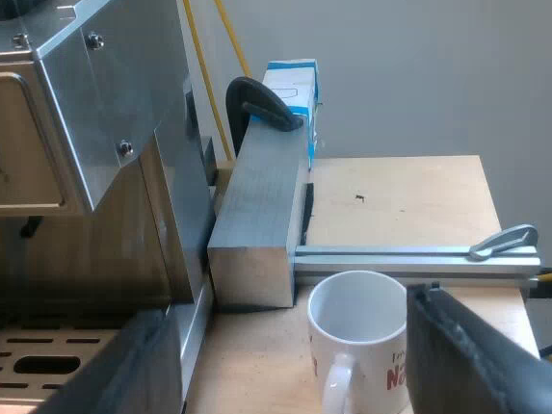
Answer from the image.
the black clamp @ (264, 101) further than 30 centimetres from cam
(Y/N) Y.
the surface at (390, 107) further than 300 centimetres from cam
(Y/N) N.
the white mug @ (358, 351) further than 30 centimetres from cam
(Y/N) Y.
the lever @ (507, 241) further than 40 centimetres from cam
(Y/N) Y.
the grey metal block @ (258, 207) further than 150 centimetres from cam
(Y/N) N.
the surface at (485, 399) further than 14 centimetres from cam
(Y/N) N.
